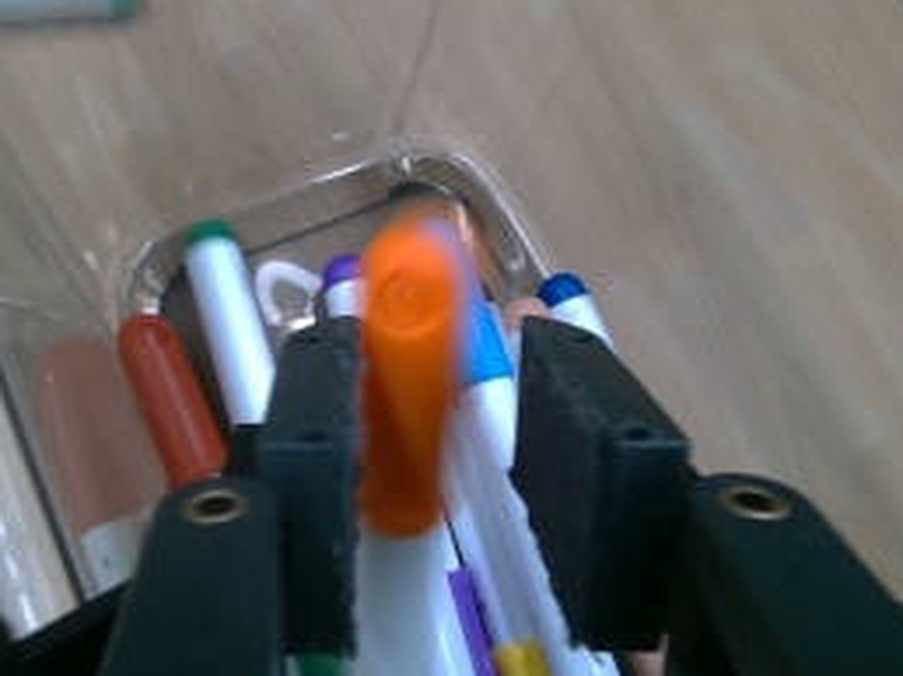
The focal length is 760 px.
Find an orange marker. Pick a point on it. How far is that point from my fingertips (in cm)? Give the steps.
Where the fingertips would meet: at (433, 370), depth ≈ 11.2 cm
Orange marker: at (155, 359), depth ≈ 19.3 cm
Forward = object depth - fingertip depth = 19.3 - 11.2 = 8.1 cm
Right of the fingertips ≈ -6.4 cm
Down from the fingertips ≈ 0.2 cm
Total distance = sqrt(forward^2 + right^2 + down^2) = sqrt(8.1^2 + (-6.4)^2 + 0.2^2) = 10.3 cm
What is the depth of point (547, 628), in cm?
17.4
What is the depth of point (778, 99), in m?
0.28
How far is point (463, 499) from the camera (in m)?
0.19
